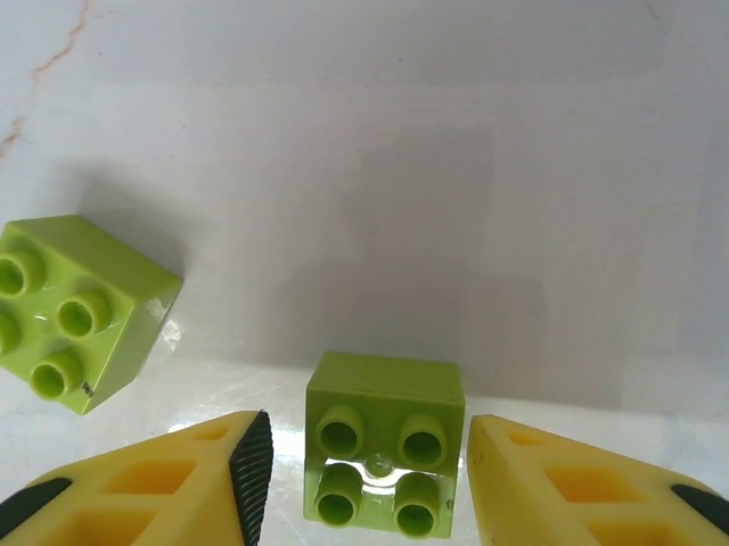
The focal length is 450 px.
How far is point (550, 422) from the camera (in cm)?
10.4
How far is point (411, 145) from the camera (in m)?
0.10
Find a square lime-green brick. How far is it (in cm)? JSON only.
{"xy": [84, 302], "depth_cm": 8.7}
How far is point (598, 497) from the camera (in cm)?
7.0
